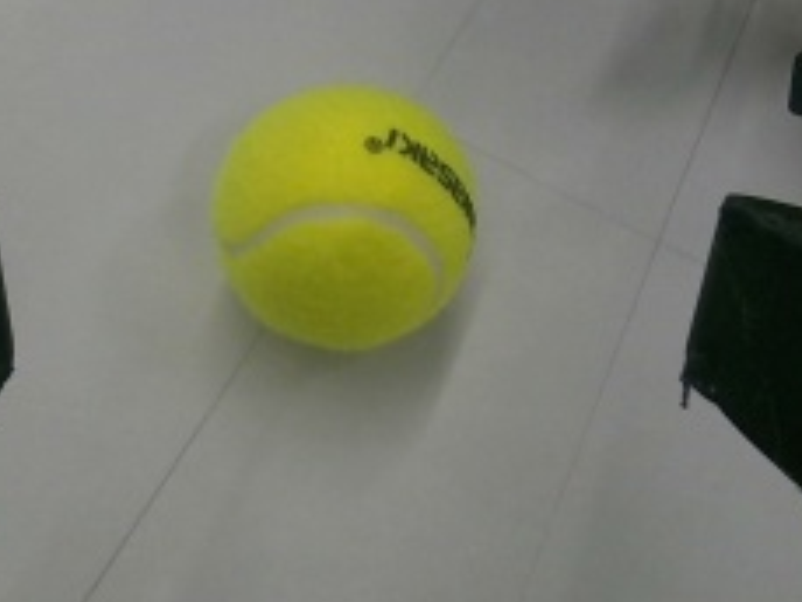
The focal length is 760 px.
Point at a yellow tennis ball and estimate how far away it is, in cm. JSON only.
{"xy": [344, 208], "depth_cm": 16.5}
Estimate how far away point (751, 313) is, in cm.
8.3
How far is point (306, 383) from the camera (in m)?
0.210
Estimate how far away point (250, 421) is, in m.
0.203
